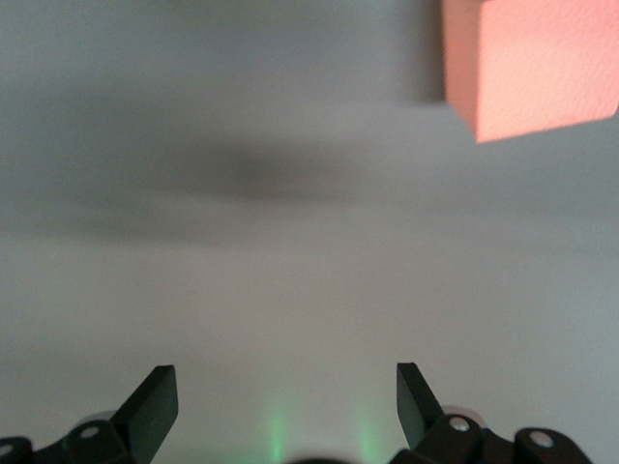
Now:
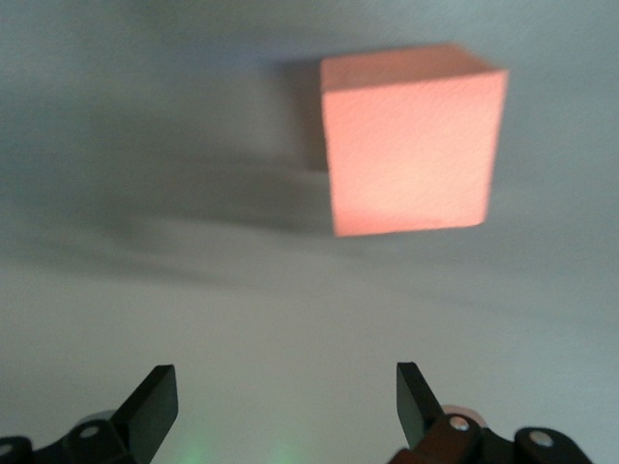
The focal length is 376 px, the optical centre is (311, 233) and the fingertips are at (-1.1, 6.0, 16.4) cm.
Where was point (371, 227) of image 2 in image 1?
[512, 128]
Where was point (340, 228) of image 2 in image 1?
[483, 133]
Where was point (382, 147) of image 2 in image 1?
[532, 47]
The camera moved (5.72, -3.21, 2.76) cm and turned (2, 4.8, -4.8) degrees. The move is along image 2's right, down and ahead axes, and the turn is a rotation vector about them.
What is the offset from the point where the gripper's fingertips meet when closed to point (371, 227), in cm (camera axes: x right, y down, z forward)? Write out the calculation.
Match in image 1: (512, 128)
Lens distortion: small
With the camera's turn undone = (512, 128) rotated by (-2, -4.8, 4.8) degrees = (479, 161)
Shift in x = 479 − 371 = 108 px
Pixels from centre = 479 − 311 = 168 px
Depth = (focal length × move right − pixels from centre × move ahead) / shift = (376 × 5.72 − 168 × 2.76) / 108 = (2150.72 − 463.68) / 108 = 1687.04 / 108 = 15.6 cm
Right of the camera = (x − centre x) × depth / focal length = (371 − 311) × 15.6 / 376 = 2.5 cm
Down from the camera = (y − centre y) × depth / focal length = (227 − 233) × 15.6 / 376 = -0.2 cm
Offset = (right, down, depth) − fingertips = (2.5, -0.2, 15.6) − (-1.1, 6.0, 16.4) = (3.6, -6.2, -0.8) cm
Would the fingertips close on that exact spot? no
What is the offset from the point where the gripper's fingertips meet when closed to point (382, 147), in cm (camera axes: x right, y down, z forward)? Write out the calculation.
Match in image 1: (532, 47)
Lens distortion: small
With the camera's turn undone = (532, 47) rotated by (-2, -4.8, 4.8) degrees = (502, 88)
Shift in x = 502 − 382 = 120 px
Pixels from centre = 502 − 311 = 191 px
Depth = (focal length × move right − pixels from centre × move ahead) / shift = (376 × 5.72 − 191 × 2.76) / 120 = (2150.72 − 527.16) / 120 = 1623.56 / 120 = 13.5 cm
Right of the camera = (x − centre x) × depth / focal length = (382 − 311) × 13.5 / 376 = 2.5 cm
Down from the camera = (y − centre y) × depth / focal length = (147 − 233) × 13.5 / 376 = -3.1 cm
Offset = (right, down, depth) − fingertips = (2.5, -3.1, 13.5) − (-1.1, 6.0, 16.4) = (3.6, -9.1, -2.9) cm
Would the fingertips close on that exact spot? no
